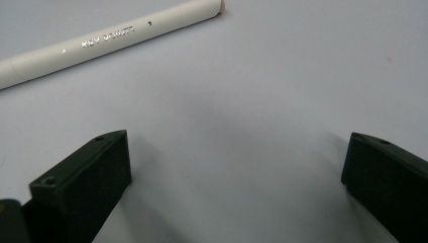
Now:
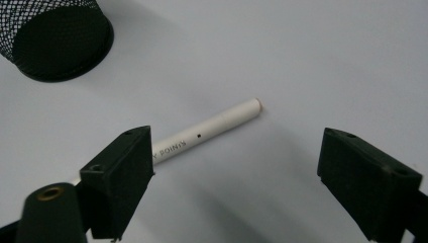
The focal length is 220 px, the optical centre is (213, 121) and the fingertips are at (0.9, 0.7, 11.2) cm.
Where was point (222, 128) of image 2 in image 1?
[179, 22]
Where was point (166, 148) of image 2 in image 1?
[111, 32]
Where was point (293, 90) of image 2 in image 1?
out of view
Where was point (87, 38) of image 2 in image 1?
out of view
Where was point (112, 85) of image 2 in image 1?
out of view
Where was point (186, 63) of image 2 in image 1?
out of view
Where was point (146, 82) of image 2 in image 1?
out of view
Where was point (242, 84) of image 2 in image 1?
out of view
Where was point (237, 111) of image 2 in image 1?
[196, 3]
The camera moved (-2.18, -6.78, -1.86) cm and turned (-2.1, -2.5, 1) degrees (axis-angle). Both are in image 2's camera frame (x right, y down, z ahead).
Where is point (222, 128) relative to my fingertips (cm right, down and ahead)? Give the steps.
Same point in image 1: (179, 22)
Lens distortion: small
Corrected for the turn = (179, 22) rotated by (2.1, 2.5, -1) degrees = (186, 13)
Disparity in y = 13 - 128 = -115 px
Pixels from centre = 13 - 121 = -108 px
Depth = (focal length × move down - pixels from centre × move ahead) / disparity = (220 × (-6.78) - (-108) × (-1.86)) / (-115) = (-1491.6 - 200.88) / (-115) = -1692.48 / (-115) = 14.7 cm
Right of the camera = (x - centre x) × depth / focal length = (222 - 213) × 14.7 / 220 = 0.6 cm
Down from the camera = (y - centre y) × depth / focal length = (128 - 121) × 14.7 / 220 = 0.5 cm
From the fingertips = (right, down, depth) - fingertips = (0.6, 0.5, 14.7) - (0.9, 0.7, 11.2) = (-0.3, -0.2, 3.5) cm
Between the fingers? no
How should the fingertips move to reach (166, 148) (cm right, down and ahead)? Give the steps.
Same point in image 1: (111, 32)
Lens distortion: small
Corrected for the turn = (111, 32) rotated by (2.1, 2.5, -1) degrees = (119, 26)
Disparity in y = 26 - 148 = -122 px
Pixels from centre = 26 - 121 = -95 px
Depth = (focal length × move down - pixels from centre × move ahead) / disparity = (220 × (-6.78) - (-95) × (-1.86)) / (-122) = (-1491.6 - 176.7) / (-122) = -1668.3 / (-122) = 13.7 cm
Right of the camera = (x - centre x) × depth / focal length = (166 - 213) × 13.7 / 220 = -2.9 cm
Down from the camera = (y - centre y) × depth / focal length = (148 - 121) × 13.7 / 220 = 1.7 cm
From the fingertips = (right, down, depth) - fingertips = (-2.9, 1.7, 13.7) - (0.9, 0.7, 11.2) = (-3.8, 1.0, 2.5) cm
Between the fingers? no
